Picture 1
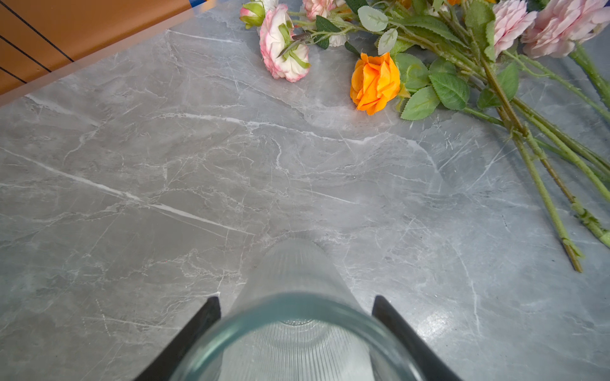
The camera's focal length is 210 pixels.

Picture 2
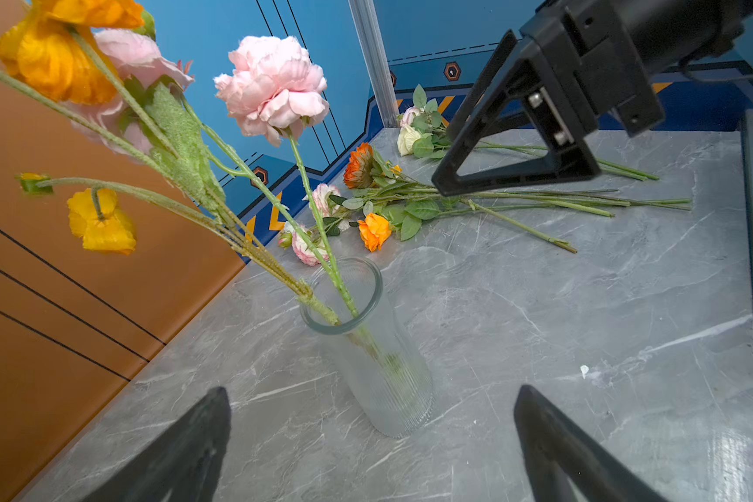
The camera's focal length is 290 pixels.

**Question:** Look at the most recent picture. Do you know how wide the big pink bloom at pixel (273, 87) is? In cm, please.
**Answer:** About 6.7 centimeters.

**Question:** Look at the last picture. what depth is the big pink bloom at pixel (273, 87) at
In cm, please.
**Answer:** About 19.5 centimeters.

